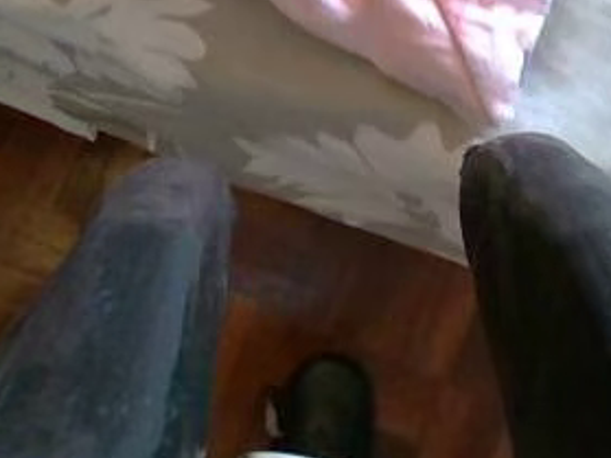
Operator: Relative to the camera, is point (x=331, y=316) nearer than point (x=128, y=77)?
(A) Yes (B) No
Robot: B
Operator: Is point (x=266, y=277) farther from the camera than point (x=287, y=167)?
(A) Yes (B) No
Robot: A
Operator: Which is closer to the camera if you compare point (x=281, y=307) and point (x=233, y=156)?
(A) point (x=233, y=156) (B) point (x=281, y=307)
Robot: A
